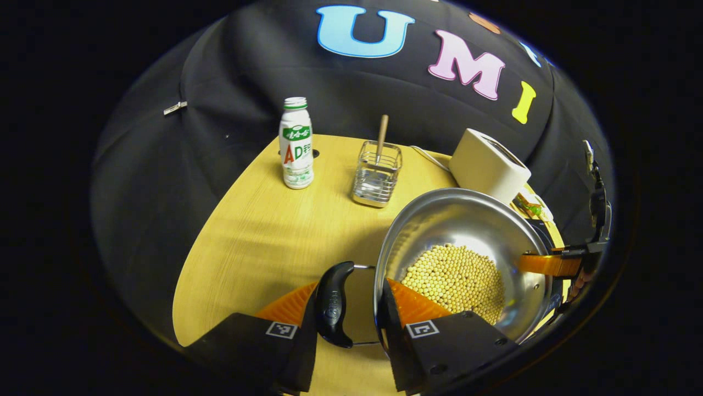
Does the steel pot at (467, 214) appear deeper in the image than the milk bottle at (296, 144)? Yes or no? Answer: no
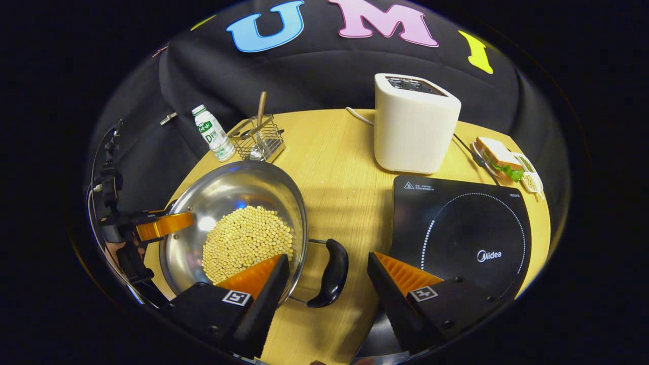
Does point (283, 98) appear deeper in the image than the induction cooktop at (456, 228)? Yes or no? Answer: yes
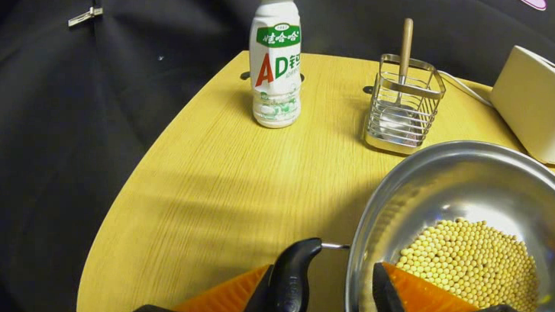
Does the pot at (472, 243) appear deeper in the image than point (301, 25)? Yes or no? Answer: no
